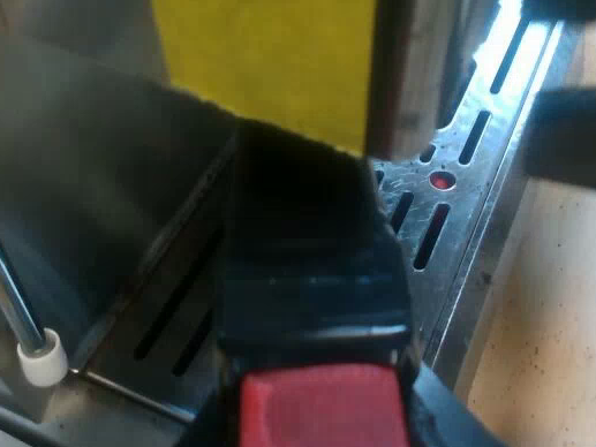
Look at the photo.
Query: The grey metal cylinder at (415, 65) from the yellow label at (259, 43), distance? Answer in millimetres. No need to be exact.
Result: 17 mm
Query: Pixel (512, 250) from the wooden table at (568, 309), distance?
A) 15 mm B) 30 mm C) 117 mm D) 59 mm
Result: D) 59 mm
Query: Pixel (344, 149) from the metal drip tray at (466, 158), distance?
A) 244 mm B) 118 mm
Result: A) 244 mm
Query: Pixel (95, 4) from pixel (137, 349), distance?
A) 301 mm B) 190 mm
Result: B) 190 mm
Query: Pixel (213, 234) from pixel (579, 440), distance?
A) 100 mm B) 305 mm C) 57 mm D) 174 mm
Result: D) 174 mm
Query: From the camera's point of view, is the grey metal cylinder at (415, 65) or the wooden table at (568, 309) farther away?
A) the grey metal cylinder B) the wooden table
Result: B) the wooden table
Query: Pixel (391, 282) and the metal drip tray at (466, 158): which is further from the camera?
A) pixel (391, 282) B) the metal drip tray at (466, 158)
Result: B) the metal drip tray at (466, 158)
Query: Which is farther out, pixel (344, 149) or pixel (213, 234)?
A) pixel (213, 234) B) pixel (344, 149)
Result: A) pixel (213, 234)
